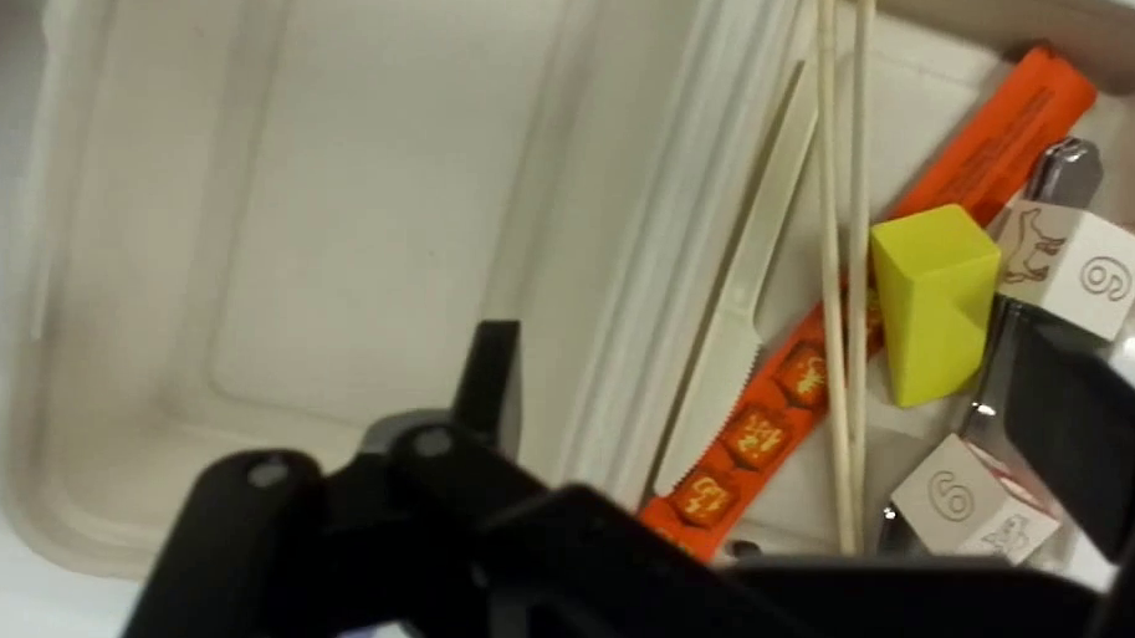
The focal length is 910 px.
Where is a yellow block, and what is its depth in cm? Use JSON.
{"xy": [936, 254], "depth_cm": 26.6}
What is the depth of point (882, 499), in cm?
30.6
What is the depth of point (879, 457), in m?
0.305
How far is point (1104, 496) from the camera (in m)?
0.132
